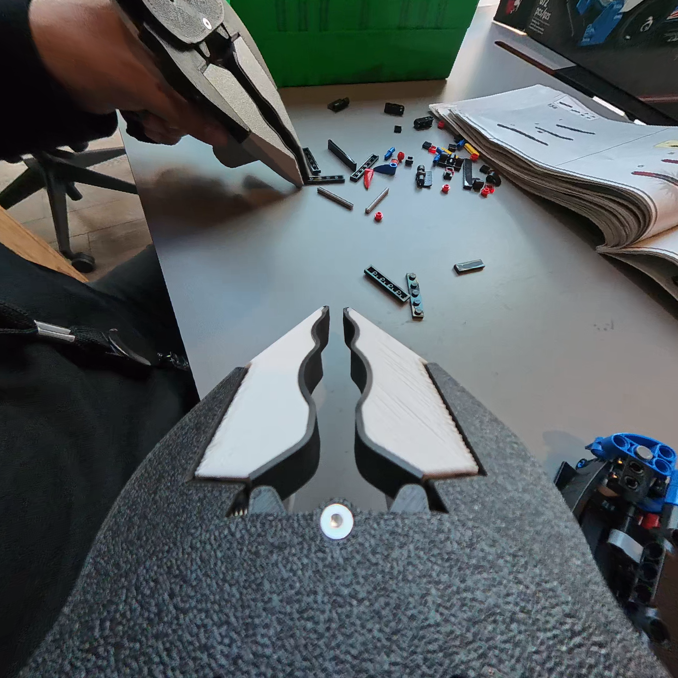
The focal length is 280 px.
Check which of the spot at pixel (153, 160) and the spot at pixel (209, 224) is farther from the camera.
I think the spot at pixel (153, 160).

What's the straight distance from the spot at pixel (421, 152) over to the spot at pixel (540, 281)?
About 7.5 inches, straight-line.

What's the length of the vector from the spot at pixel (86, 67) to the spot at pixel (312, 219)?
~6.9 inches

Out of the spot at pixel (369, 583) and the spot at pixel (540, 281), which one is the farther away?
The farther one is the spot at pixel (540, 281).

